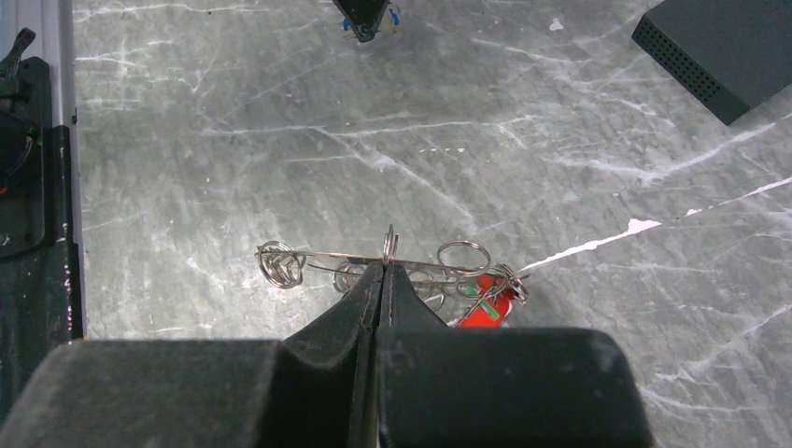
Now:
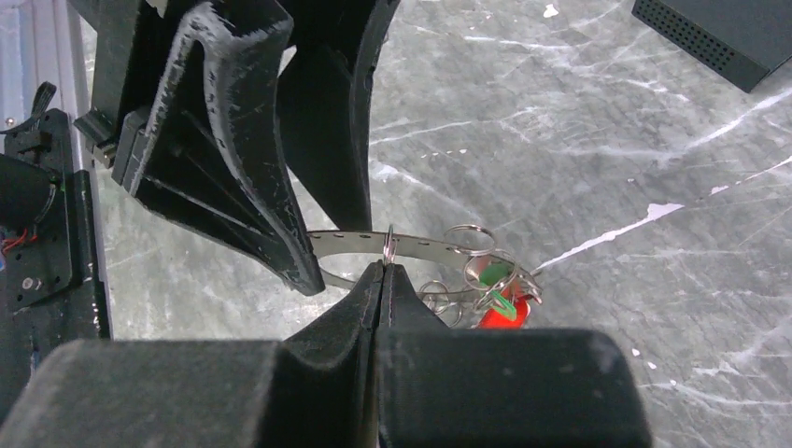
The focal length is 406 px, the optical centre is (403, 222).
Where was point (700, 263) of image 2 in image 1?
[671, 278]
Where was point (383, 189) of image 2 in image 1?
[379, 178]
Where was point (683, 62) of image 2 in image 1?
[673, 89]
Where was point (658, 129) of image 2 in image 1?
[645, 149]
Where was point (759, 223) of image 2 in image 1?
[726, 246]
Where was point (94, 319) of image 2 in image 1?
[66, 282]
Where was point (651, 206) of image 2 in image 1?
[632, 221]
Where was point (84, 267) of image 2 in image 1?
[58, 227]
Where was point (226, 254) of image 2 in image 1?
[213, 227]
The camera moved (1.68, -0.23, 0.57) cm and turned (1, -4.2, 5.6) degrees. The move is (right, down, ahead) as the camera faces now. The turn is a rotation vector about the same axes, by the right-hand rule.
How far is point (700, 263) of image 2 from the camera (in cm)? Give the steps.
Match in image 1: (671, 278)
Lens distortion: small
Without the rotation = (671, 278) rotated by (-1, 4.2, -5.6) degrees = (721, 259)
Parallax in x = 721 - 700 = 21 px
Pixels from centre = 721 - 403 = 318 px
Depth = (focal length * move right - pixels from centre * move ahead) / parallax = (406 * 1.68 - 318 * 0.57) / 21 = (682.08 - 181.26) / 21 = 500.82 / 21 = 23.8 cm
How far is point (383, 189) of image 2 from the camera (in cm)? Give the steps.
Match in image 1: (379, 178)
Lens distortion: small
Without the rotation = (379, 178) rotated by (-1, 4.2, -5.6) degrees = (405, 186)
Parallax in x = 405 - 383 = 22 px
Pixels from centre = 405 - 403 = 2 px
Depth = (focal length * move right - pixels from centre * move ahead) / parallax = (406 * 1.68 - 2 * 0.57) / 22 = (682.08 - 1.14) / 22 = 680.94 / 22 = 31.0 cm
